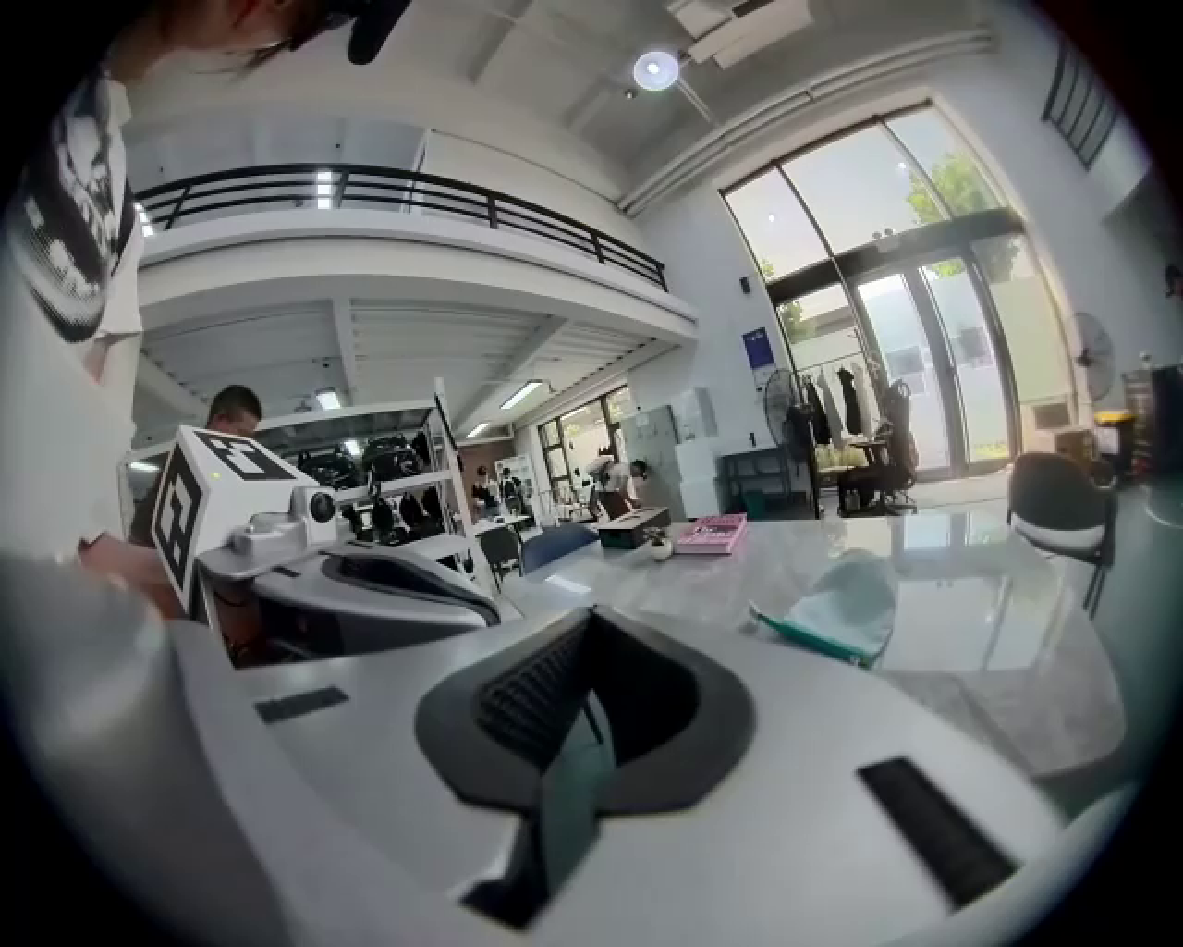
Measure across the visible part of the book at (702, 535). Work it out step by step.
Real span ≈ 17.1 cm
Endpoints: (679, 535), (742, 535)
Apparent span = 742 - 679 = 63 px
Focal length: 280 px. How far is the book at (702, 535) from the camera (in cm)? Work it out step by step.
Distance from the camera = focal length × real span / apparent span = 280 × 17.1 / 63 = 76.0 cm
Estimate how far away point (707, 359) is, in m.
3.405
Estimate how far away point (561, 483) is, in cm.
496.6
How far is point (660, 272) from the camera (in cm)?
349.4
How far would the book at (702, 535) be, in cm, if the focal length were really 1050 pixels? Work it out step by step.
Distance from the camera = focal length × real span / apparent span = 1050 × 17.1 / 63 = 285.0 cm
